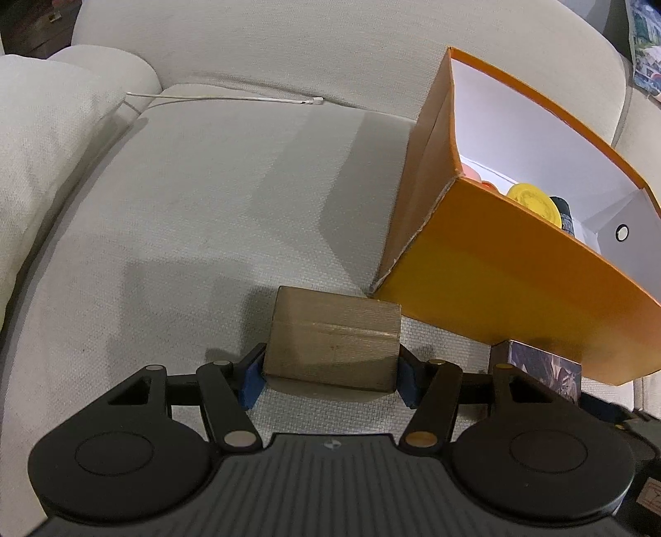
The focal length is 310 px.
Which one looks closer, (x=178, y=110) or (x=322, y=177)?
(x=322, y=177)

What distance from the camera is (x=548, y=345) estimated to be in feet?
0.593

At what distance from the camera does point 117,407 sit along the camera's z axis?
0.062 m

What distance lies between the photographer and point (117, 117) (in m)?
0.277

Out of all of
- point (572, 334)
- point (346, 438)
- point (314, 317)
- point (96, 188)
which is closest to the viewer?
point (346, 438)

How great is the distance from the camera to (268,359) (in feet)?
0.397

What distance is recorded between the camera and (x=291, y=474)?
0.051 meters

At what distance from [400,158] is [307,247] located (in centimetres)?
14.9

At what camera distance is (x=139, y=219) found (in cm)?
22.0

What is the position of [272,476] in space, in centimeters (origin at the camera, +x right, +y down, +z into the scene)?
(-1.1, 3.8, 4.9)

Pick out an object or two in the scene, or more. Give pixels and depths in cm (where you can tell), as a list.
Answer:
- white cable (222, 98)
- orange box (495, 281): 14.5 cm
- printed box (537, 367): 18.0 cm
- small brown cardboard box (335, 343): 12.5 cm
- cushion (44, 144)

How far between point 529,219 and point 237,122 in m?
0.304

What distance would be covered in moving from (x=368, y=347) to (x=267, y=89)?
384 millimetres

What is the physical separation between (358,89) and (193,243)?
0.973 ft

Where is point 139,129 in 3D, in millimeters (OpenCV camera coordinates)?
(-225, -173, 279)

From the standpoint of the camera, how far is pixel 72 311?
17.6 cm

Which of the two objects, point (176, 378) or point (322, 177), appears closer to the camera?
point (176, 378)

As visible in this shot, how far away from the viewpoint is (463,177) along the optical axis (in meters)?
0.105
